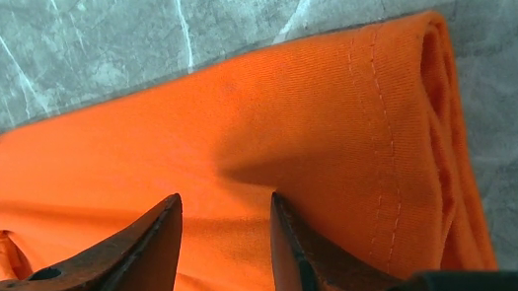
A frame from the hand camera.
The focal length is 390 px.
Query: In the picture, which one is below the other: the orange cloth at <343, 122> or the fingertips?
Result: the fingertips
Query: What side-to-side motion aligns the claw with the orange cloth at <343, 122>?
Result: 36mm right
